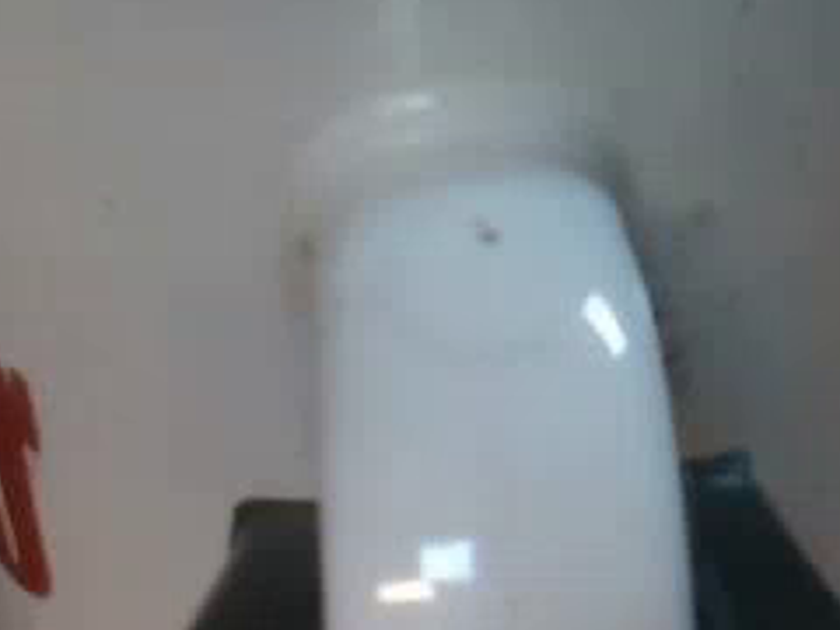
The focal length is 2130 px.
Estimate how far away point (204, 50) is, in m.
0.12
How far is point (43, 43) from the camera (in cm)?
12.3
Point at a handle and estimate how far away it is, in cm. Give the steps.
Pixel: (505, 547)
Endpoints: (327, 581), (688, 569)
Apparent size = sqrt((688 - 327)**2 + (581 - 569)**2) = 361 px
Real size ~ 1.6 cm
Depth = focal length * real size / apparent size = 2130 * 1.6 / 361 = 9.4 cm
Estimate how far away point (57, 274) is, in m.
0.13
